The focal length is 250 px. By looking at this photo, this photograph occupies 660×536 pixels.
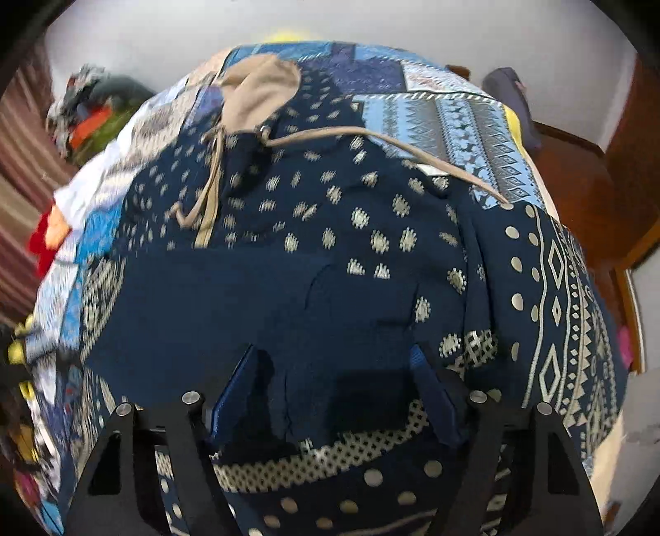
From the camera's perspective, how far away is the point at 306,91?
23.6cm

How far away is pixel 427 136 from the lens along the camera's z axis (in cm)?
20.7

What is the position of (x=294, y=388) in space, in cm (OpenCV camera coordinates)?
(-1.9, 5.3, 11.2)

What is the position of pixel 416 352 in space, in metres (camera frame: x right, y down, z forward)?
(0.035, 0.032, 0.100)

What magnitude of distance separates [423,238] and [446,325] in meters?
0.047

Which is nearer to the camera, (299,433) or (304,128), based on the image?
(299,433)

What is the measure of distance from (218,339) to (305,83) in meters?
0.304

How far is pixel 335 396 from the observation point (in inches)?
4.26

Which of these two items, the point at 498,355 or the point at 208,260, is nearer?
the point at 498,355

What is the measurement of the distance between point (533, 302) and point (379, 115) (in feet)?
0.774

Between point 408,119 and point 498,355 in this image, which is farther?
point 408,119

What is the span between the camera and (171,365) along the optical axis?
12.2 centimetres

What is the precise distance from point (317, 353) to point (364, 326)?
26 millimetres

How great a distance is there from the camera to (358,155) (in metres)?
0.156

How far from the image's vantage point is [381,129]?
0.216 metres

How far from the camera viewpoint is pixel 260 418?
108mm

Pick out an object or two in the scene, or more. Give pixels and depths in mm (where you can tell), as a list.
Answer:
- striped curtain (21, 173)
- large navy garment (330, 264): 138 mm
- blue patchwork bedspread (446, 120): 210 mm

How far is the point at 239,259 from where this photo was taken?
0.474ft
